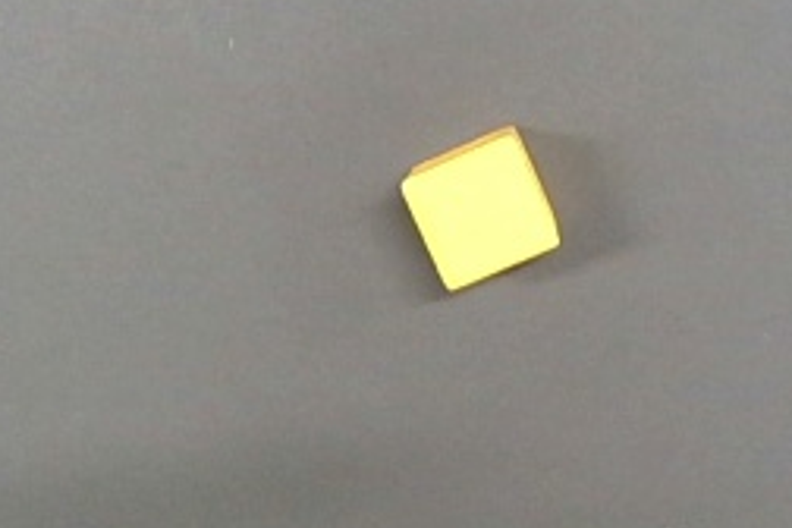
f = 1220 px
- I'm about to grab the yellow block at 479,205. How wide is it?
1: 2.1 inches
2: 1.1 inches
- 1
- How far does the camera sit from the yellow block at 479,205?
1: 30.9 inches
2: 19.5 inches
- 2
